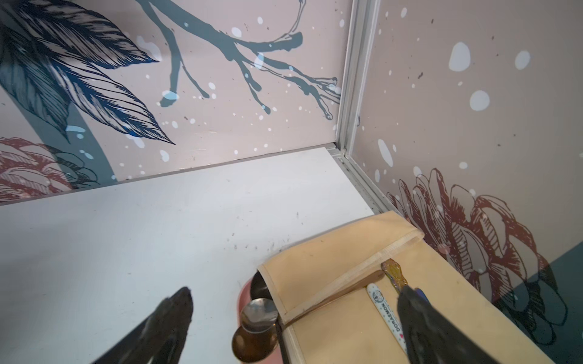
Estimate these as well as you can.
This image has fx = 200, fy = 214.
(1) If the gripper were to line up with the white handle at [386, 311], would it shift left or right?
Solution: right
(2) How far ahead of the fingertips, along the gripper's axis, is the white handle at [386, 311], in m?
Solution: approx. 0.096 m
